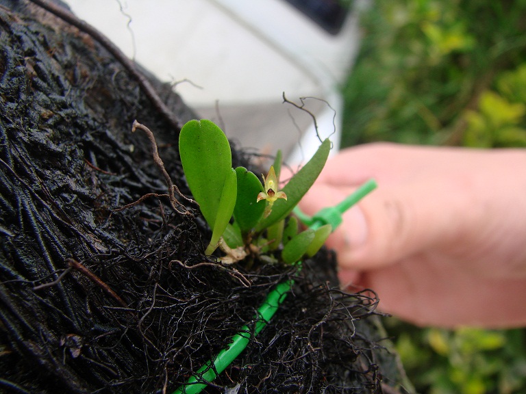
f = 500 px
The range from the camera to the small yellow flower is 0.11 m.
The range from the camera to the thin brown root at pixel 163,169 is 0.11 m.
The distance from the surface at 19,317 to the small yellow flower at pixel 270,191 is 0.06 m.
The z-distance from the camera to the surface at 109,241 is 0.11 m.
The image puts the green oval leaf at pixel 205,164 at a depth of 0.11 m.
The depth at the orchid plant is 0.12 m.
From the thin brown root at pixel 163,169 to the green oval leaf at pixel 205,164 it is 0.01 m.
